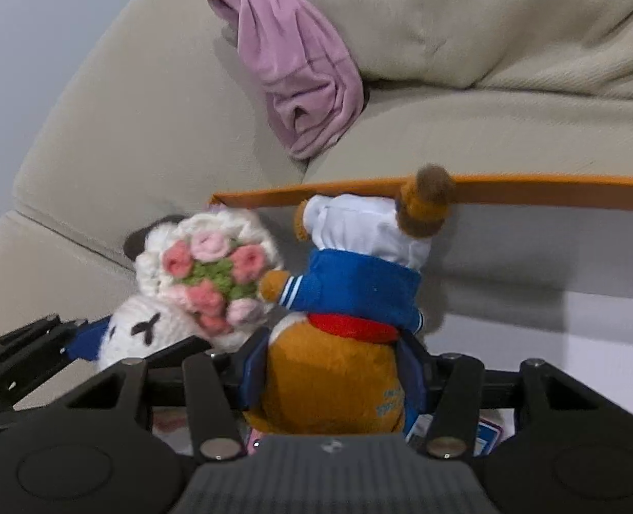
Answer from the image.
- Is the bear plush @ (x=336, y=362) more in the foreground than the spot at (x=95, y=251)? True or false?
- true
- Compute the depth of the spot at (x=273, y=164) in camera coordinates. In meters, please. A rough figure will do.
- about 0.41m
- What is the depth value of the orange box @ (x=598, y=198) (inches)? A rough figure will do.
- about 4in
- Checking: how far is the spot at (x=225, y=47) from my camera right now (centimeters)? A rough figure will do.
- about 37cm
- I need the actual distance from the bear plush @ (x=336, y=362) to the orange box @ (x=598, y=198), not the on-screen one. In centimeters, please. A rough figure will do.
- about 9cm
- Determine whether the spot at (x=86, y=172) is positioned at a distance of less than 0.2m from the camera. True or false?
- false
